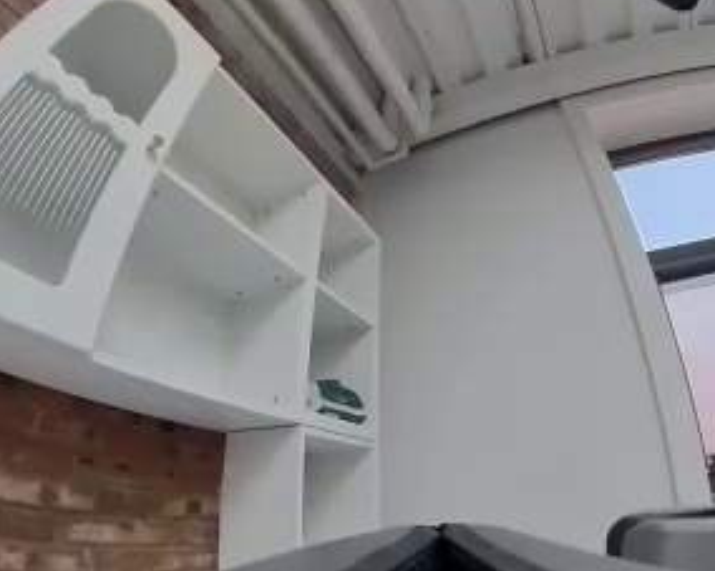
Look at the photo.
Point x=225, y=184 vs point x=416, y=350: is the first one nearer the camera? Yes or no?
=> yes
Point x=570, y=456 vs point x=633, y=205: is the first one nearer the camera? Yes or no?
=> yes
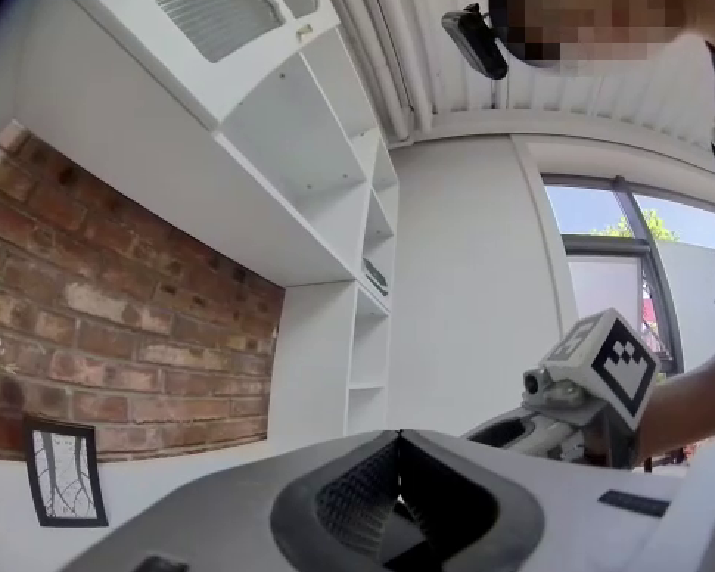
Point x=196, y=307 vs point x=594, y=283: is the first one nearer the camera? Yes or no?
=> yes
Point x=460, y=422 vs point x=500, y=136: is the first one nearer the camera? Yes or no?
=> yes
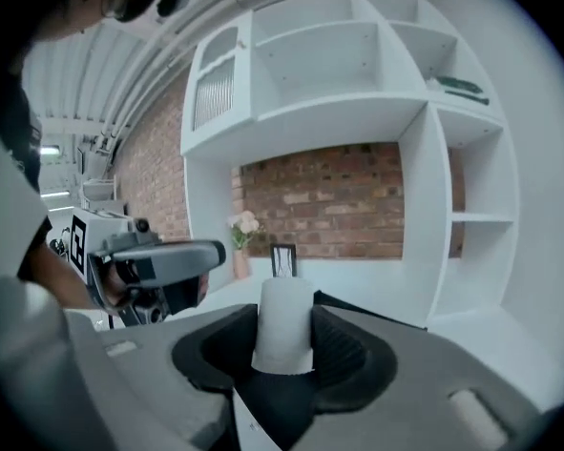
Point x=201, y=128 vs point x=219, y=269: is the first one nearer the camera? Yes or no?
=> yes
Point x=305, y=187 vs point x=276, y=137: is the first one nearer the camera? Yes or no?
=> no
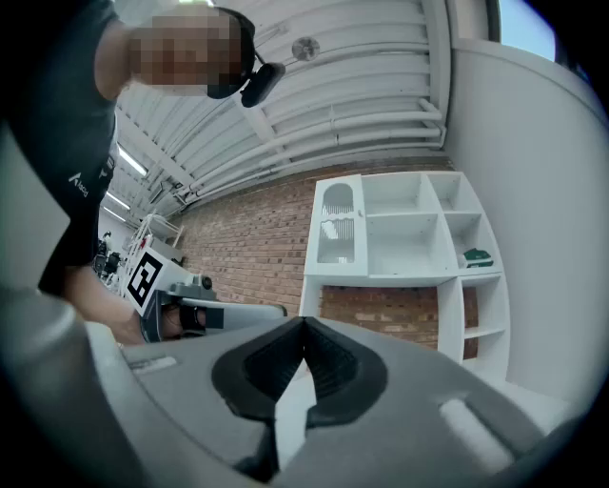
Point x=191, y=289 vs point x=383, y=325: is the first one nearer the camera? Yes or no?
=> yes
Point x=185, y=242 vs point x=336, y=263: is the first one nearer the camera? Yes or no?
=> no
